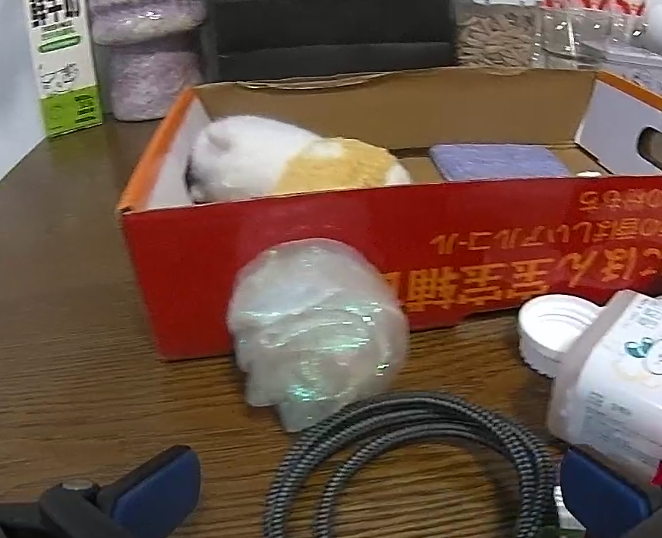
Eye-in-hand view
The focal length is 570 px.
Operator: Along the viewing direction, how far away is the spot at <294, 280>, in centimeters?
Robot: Depth: 18.8 cm.
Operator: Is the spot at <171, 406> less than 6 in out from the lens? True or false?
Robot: false
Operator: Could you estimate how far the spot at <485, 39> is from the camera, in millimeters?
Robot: About 601 mm from the camera.
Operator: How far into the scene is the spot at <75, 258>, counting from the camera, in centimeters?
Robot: The spot at <75, 258> sits about 33.7 cm away.
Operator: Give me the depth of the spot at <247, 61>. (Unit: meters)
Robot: The spot at <247, 61> sits about 0.590 m away.
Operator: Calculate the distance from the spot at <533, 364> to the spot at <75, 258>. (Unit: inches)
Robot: Approximately 10.9 in.
